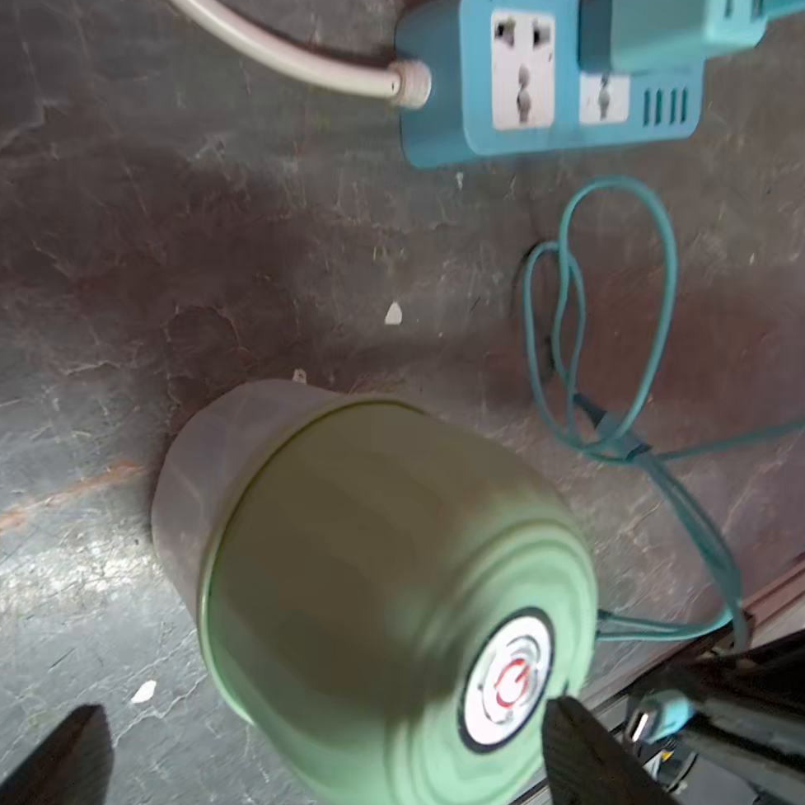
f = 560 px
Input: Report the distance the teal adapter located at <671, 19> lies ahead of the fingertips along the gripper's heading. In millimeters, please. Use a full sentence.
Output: Along the tool axis, the teal adapter located at <671, 19> sits beyond the tool tip by 152 millimeters.
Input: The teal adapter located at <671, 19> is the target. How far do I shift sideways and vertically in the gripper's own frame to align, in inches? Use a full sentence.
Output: To line the gripper up with the teal adapter located at <671, 19> in its own frame, it should move 4.4 inches to the right and 4.5 inches up.
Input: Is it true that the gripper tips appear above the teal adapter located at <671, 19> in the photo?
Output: No.
